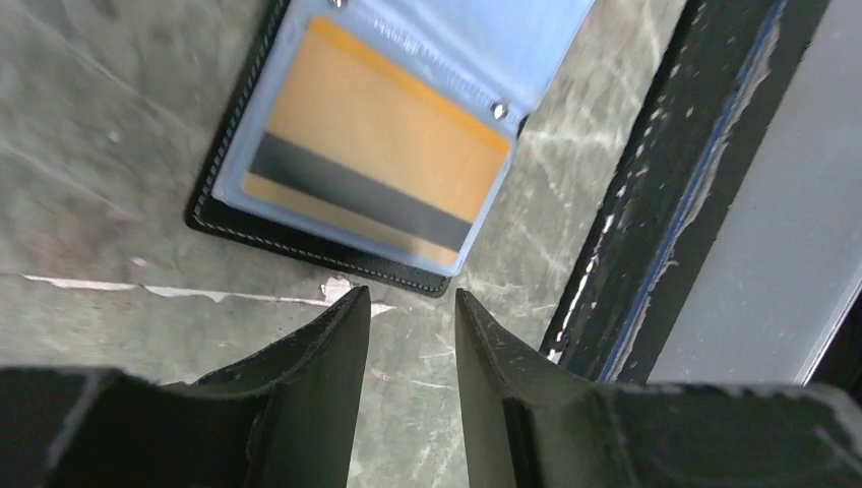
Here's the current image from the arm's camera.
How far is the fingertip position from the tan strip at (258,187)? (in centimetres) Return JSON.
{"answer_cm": 6.0}
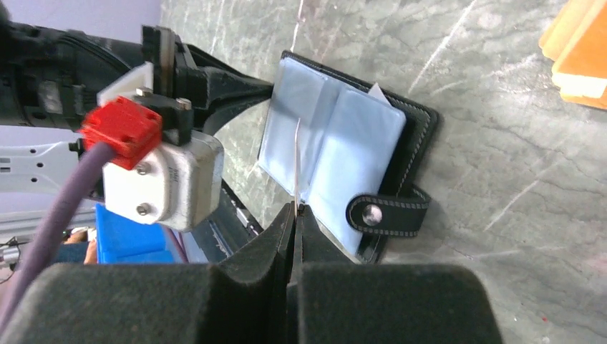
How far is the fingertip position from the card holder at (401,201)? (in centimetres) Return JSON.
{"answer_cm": 5.5}
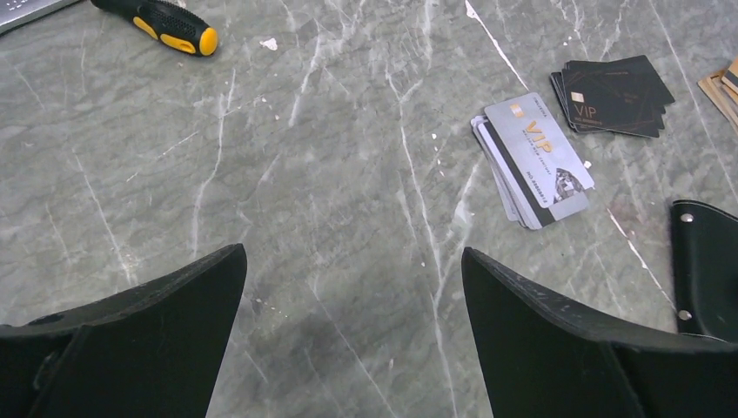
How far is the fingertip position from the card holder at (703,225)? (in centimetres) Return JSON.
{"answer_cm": 28.4}
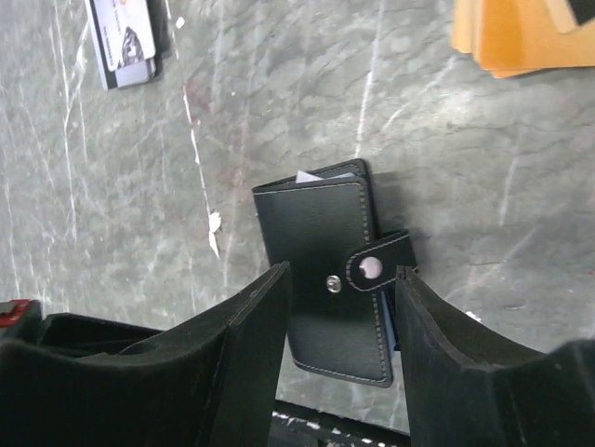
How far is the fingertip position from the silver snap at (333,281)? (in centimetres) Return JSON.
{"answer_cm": 5.6}
